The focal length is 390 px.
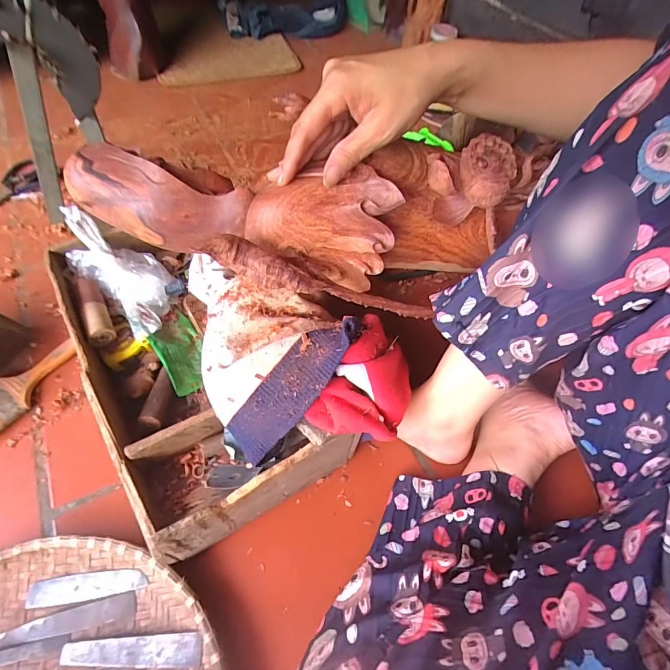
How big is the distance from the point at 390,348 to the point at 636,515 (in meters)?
0.248

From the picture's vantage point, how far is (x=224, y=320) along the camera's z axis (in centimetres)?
35.9

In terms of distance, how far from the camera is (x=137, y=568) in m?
0.392

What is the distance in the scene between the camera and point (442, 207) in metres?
0.356

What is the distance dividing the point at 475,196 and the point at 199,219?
0.224m

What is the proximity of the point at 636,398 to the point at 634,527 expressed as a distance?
104 mm

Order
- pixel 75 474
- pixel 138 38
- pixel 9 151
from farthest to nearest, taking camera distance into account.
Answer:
pixel 138 38, pixel 9 151, pixel 75 474

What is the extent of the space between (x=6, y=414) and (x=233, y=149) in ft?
2.040

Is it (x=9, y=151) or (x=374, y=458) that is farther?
(x=9, y=151)

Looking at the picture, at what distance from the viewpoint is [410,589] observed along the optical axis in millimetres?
311

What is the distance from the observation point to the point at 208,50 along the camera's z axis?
0.971 metres

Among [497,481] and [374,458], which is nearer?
[497,481]

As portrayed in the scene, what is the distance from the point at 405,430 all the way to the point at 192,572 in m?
0.265

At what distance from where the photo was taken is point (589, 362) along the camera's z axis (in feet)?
1.022

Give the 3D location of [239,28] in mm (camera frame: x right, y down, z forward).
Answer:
(-253, -808, 1025)

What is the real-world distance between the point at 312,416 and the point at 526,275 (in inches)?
8.41

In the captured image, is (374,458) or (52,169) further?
(52,169)

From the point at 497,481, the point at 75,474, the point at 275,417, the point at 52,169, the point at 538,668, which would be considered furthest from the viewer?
the point at 52,169

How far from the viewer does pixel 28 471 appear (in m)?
0.450

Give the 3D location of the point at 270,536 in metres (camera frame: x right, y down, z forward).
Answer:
(-0.071, 0.221, 0.426)

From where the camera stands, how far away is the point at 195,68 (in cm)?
92.6

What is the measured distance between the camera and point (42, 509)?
430 mm

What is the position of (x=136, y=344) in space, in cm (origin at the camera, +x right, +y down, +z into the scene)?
(-23.9, 1.2, 46.7)
